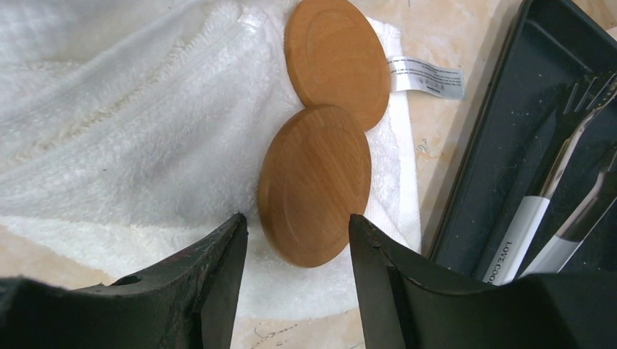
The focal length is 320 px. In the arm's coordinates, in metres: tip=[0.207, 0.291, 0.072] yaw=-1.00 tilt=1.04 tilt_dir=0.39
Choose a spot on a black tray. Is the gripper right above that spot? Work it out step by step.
Black tray: at (559, 47)
Going straight down, the gripper lands at: (295, 220)
Error right in the image ~ 0.277 m
Error up in the image ~ 0.169 m
Image right, in the arm's axes = (cos(yaw), sin(yaw)) = (cos(-1.00), sin(-1.00)) = (0.540, -0.841)
Image up, in the arm's axes = (-sin(yaw), cos(yaw)) = (0.841, 0.540)
Move = error right * image right + error up * image up = 0.277 * (0.540, -0.841) + 0.169 * (0.841, 0.540) = (0.292, -0.142) m
Target = tip + move = (0.207, 0.291) + (0.292, -0.142) = (0.499, 0.149) m
Length of the move = sqrt(0.292**2 + (-0.142)**2) = 0.325 m
Lined up (within 0.02 m)? 0.325 >= 0.02, so no
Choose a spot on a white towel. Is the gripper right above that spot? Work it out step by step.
White towel: at (150, 101)
Going straight down, the gripper lands at: (295, 220)
Error right in the image ~ -0.062 m
Error up in the image ~ 0.040 m
Image right, in the arm's axes = (cos(yaw), sin(yaw)) = (cos(-1.00), sin(-1.00)) = (0.540, -0.841)
Image up, in the arm's axes = (-sin(yaw), cos(yaw)) = (0.841, 0.540)
Move = error right * image right + error up * image up = -0.062 * (0.540, -0.841) + 0.040 * (0.841, 0.540) = (0.000, 0.074) m
Target = tip + move = (0.207, 0.291) + (0.000, 0.074) = (0.207, 0.365) m
Length of the move = sqrt(0.000**2 + 0.074**2) = 0.074 m
Lined up (within 0.02 m)? 0.074 >= 0.02, so no
